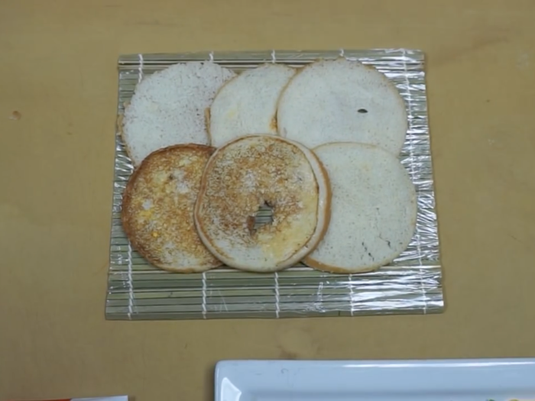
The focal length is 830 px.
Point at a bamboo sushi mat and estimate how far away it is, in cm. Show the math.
Pixel: (296, 280)
Edge pixels: (110, 271), (431, 186)
Apparent span = sqrt((431 - 110)^2 + (271 - 186)^2) = 332 px
Real span: about 24.7 cm
Distance from the camera = focal length * real span / apparent span = 830 * 24.7 / 332 = 61.8 cm
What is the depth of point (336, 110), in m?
0.64
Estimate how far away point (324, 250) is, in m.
0.61
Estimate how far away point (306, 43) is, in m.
0.70
